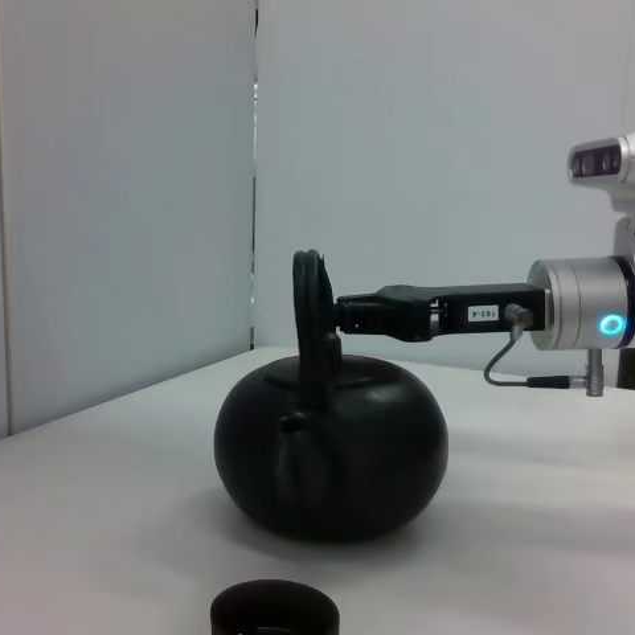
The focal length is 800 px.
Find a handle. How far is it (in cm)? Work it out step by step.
Position in the image: (310, 298)
Edges: (297, 330), (335, 327)
Span in the image = sqrt((335 - 297)^2 + (330 - 327)^2) = 38 px
Real span: about 2.0 cm
Depth = focal length * real span / span in the image = 800 * 2.0 / 38 = 42.1 cm
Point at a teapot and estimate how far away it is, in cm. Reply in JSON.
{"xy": [331, 443], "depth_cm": 40.5}
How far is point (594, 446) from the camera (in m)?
0.619
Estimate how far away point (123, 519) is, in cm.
48.5
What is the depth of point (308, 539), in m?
0.438
